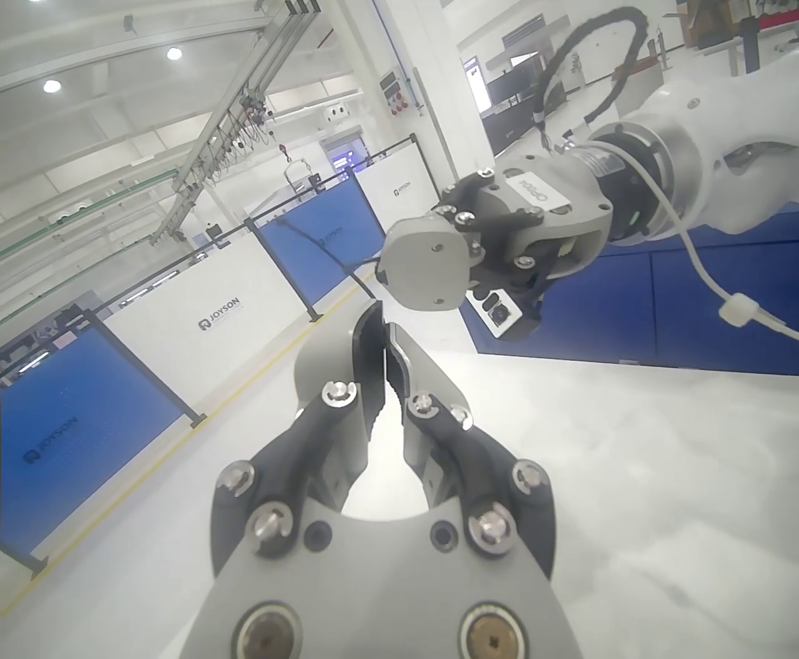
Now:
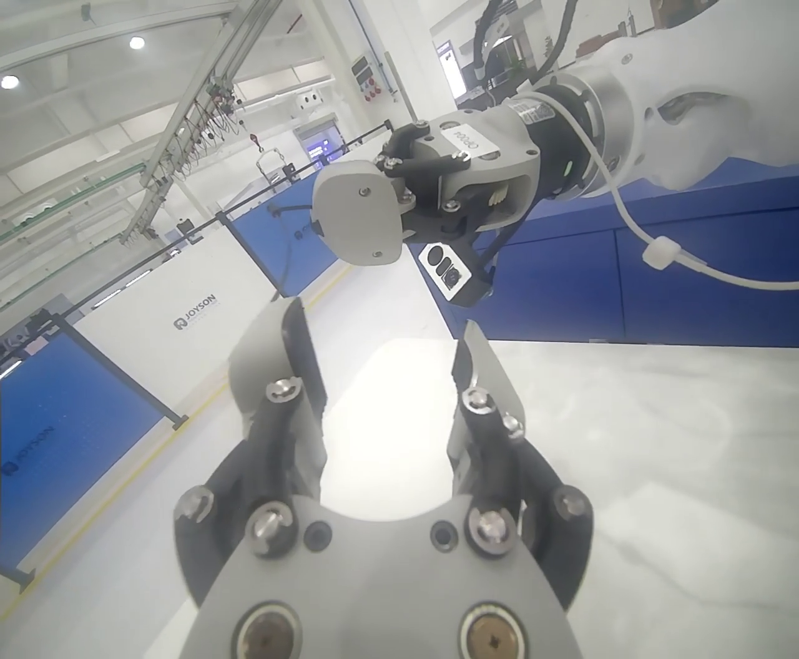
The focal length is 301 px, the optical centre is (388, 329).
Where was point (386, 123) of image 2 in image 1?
[411, 137]
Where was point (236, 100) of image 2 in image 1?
[267, 111]
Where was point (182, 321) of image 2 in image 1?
[206, 322]
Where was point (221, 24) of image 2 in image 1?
[256, 38]
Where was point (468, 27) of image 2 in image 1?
[495, 43]
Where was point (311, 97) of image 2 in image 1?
[338, 110]
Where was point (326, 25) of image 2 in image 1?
[356, 41]
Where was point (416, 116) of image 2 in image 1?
[441, 131]
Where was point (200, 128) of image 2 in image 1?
[232, 138]
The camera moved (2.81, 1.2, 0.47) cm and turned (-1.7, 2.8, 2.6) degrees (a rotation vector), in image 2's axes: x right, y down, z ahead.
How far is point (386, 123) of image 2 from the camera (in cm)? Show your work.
Same point in image 1: (411, 137)
Lens distortion: small
With the camera's turn undone = (411, 137) rotated by (1.7, -2.8, -2.6) degrees = (387, 124)
Disparity in x = 387 - 386 = 1 px, too small to triangulate
Depth by eye ≈ 421.1 cm
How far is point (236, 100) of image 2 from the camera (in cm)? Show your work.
Same point in image 1: (267, 111)
Lens distortion: too large to triangulate
Depth by eye ≈ 447.4 cm
